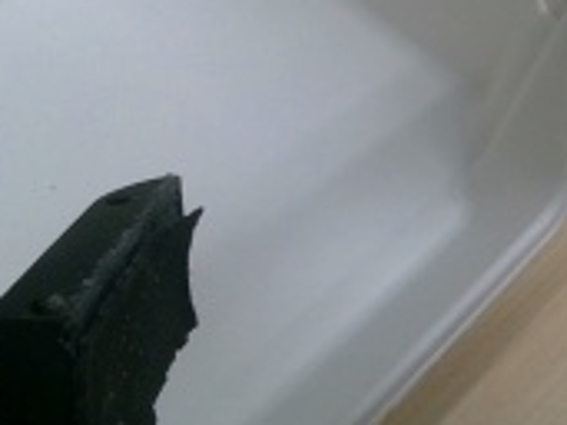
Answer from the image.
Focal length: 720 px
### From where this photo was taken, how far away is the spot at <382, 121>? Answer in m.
around 0.215 metres

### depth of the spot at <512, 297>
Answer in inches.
around 7.4 inches

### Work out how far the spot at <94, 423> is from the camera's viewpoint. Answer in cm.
around 7.3 centimetres

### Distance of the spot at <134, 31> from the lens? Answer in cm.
around 23.5 centimetres

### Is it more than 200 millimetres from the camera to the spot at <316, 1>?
yes

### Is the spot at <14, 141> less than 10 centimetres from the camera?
no

